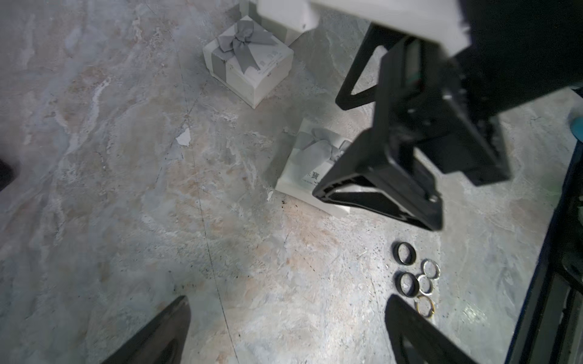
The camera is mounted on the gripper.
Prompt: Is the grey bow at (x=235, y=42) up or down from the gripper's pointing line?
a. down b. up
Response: b

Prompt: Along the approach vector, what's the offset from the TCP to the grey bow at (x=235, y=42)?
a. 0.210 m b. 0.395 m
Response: a

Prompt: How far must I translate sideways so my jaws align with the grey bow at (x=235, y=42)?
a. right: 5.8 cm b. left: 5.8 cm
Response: b

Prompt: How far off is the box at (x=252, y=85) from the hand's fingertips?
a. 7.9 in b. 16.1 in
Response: a

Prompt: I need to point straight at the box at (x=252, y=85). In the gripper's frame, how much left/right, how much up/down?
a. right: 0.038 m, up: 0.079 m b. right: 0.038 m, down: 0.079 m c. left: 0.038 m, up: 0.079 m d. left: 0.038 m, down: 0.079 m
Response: c

